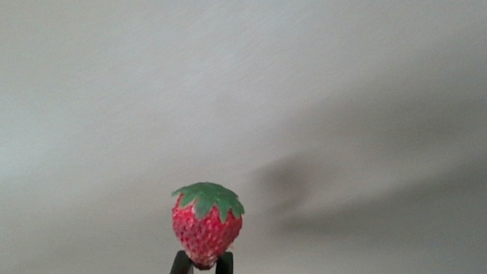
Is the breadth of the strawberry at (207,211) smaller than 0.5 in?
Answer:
No.
